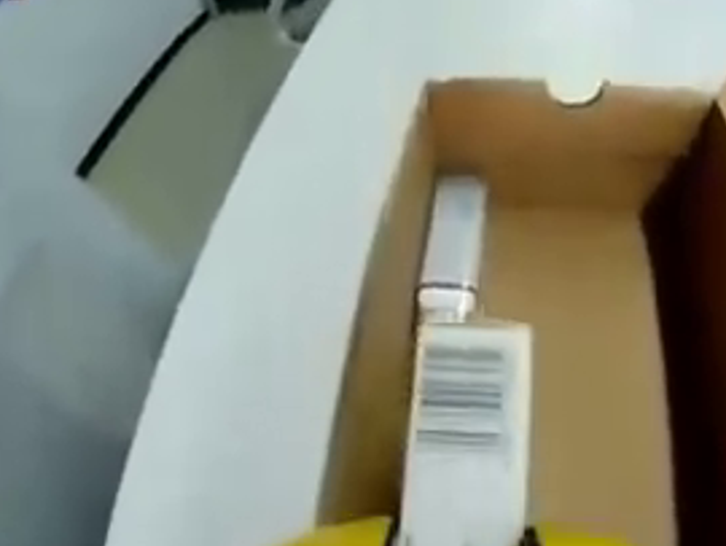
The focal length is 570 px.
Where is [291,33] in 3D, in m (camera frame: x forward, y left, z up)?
(1.219, 0.180, 0.545)

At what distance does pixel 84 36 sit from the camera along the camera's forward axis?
1.631 m

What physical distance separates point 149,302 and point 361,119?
20.0cm

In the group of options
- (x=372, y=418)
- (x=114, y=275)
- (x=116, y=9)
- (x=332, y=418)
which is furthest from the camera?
(x=116, y=9)

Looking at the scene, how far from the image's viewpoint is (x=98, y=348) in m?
0.297

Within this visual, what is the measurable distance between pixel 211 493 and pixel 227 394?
5.4 centimetres

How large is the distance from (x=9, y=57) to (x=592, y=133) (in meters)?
1.683

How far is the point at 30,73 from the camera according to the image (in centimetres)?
144.1

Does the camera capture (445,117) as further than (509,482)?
Yes

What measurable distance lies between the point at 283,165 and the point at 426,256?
0.155 meters

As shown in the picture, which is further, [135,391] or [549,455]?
[135,391]

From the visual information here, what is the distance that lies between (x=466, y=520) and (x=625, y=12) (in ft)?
1.720

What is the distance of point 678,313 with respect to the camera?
10.13 inches

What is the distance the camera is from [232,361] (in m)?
0.299

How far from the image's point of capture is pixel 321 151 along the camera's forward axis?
392 millimetres

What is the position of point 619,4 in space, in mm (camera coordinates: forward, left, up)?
(478, -248, 272)

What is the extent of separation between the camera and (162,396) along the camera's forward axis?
11.52 inches

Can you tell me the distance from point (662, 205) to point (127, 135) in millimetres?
1923

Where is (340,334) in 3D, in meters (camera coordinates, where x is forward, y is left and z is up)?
(0.298, 0.012, -0.033)

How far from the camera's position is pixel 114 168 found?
5.788 feet

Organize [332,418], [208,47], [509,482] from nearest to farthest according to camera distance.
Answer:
[509,482] < [332,418] < [208,47]

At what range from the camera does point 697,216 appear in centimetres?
24.9
